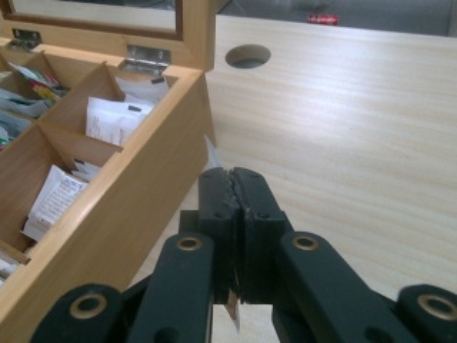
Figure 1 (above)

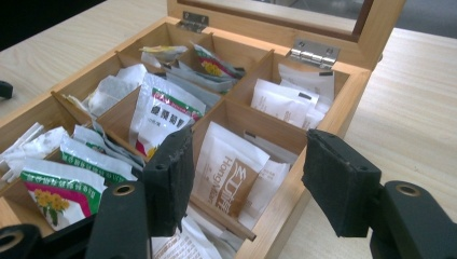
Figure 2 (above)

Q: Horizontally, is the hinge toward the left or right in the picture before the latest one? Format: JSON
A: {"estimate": "left"}
